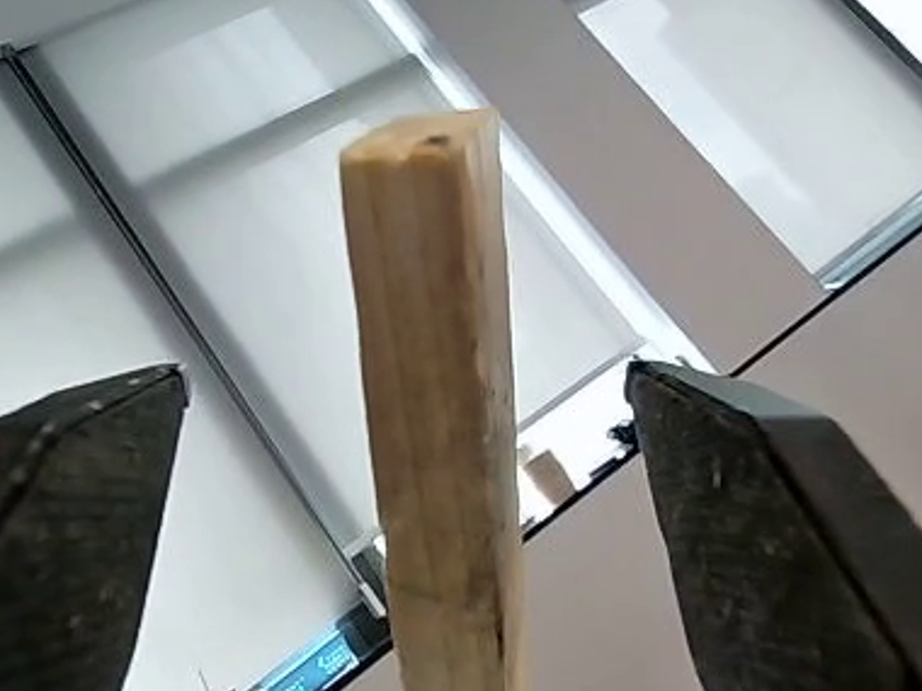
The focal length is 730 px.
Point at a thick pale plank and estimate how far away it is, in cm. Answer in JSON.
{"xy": [420, 178], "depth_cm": 7.7}
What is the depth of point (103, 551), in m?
0.08
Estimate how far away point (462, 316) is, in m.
0.08
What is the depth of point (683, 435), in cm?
8.8
